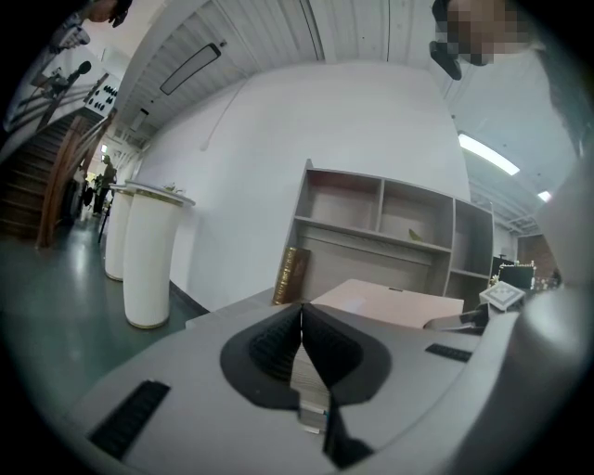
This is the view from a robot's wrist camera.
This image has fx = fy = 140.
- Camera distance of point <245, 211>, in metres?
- 0.775 m
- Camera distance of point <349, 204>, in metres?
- 0.602 m
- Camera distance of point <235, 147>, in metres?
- 0.892 m
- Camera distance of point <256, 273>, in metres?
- 0.705 m
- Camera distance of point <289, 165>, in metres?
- 0.735 m
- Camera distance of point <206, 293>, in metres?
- 0.794 m
